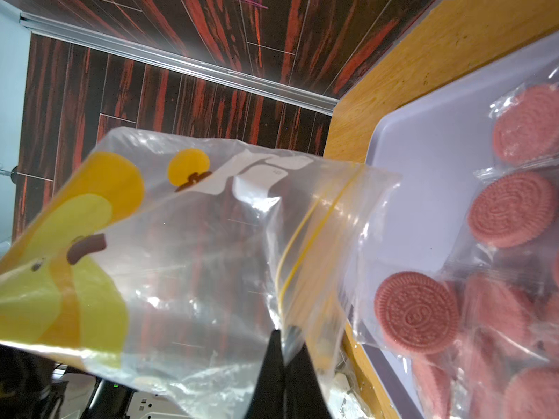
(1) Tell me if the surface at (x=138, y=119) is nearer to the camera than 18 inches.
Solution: No
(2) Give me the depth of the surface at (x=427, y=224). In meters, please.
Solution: 0.22 meters
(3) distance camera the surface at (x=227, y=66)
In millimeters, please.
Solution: 704 millimeters
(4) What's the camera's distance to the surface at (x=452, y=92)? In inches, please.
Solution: 9 inches
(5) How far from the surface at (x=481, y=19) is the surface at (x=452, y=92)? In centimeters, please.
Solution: 6 centimeters
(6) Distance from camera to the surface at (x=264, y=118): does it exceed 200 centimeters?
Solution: No
